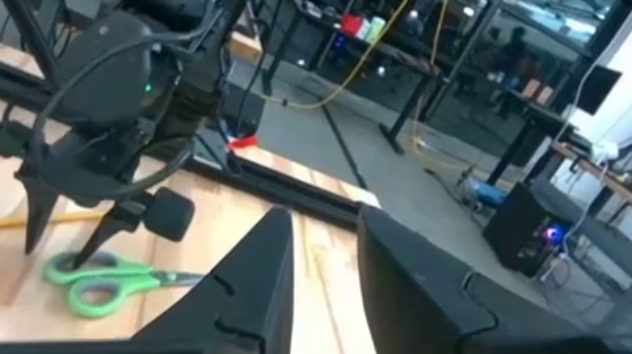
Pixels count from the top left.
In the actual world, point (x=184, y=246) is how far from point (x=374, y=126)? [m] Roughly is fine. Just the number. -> 4.52
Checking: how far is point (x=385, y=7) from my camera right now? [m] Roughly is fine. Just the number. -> 4.54
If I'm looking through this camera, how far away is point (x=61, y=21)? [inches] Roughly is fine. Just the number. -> 60
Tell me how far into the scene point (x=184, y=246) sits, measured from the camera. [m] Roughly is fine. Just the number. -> 0.56
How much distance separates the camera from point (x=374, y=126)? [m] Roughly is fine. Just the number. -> 4.99
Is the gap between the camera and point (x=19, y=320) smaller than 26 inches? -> Yep
